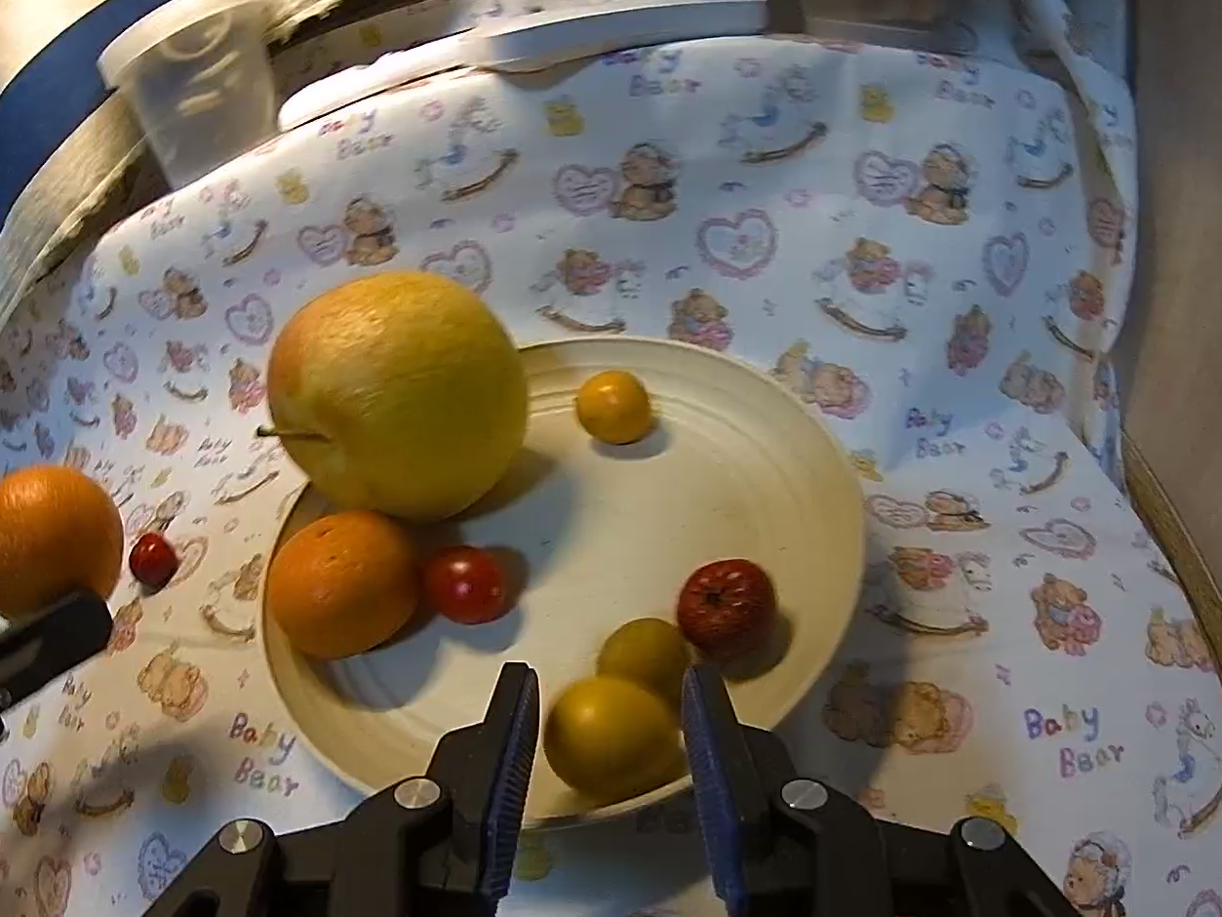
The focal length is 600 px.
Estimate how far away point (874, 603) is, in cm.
18.3
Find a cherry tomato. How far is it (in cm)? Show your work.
Location: (466, 588)
Endpoints: (460, 546), (468, 624)
Size in pixels = sqrt((468 - 460)**2 + (624 - 546)**2) = 78 px
Real size ~ 2.3 cm
Distance from the camera = focal length * real size / size in pixels = 600 * 2.3 / 78 = 17.7 cm
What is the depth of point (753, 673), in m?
0.155
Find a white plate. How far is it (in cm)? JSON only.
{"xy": [737, 469], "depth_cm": 20.5}
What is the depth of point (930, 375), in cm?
23.5
